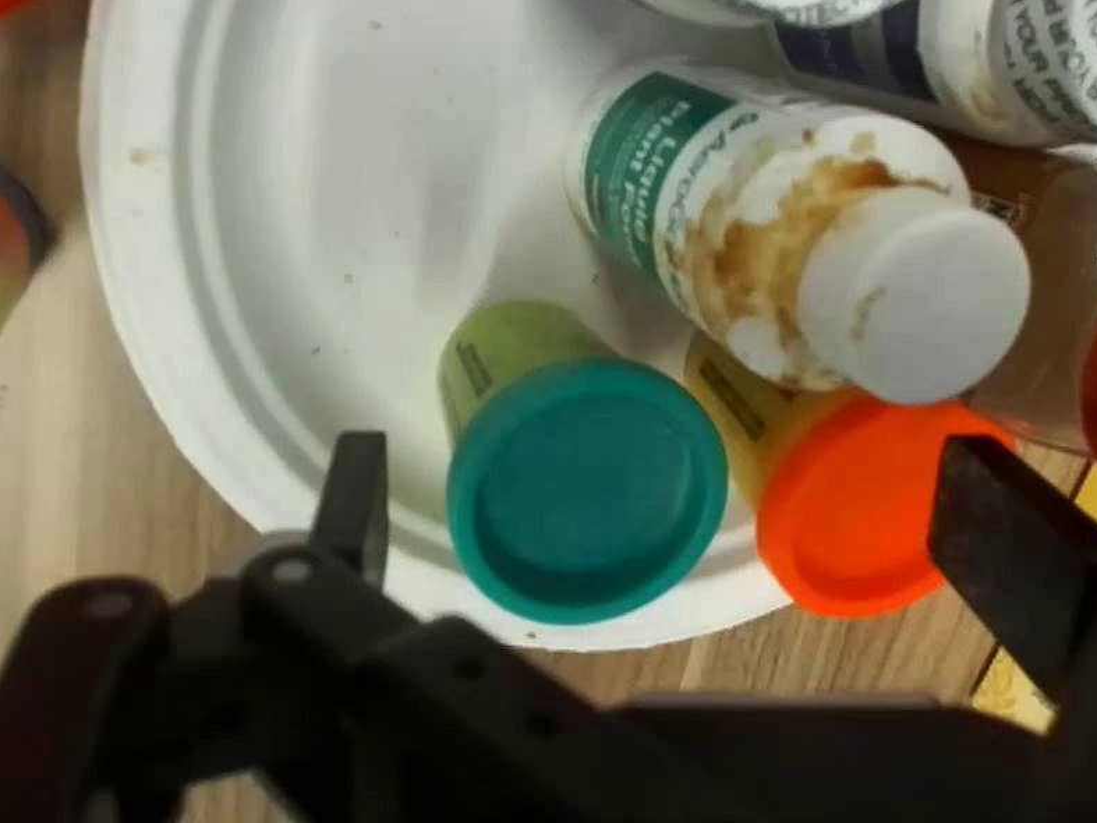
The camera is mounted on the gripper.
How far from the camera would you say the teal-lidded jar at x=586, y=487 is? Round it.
Estimated at 18 cm.
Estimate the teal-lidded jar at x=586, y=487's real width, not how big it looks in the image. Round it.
roughly 5 cm
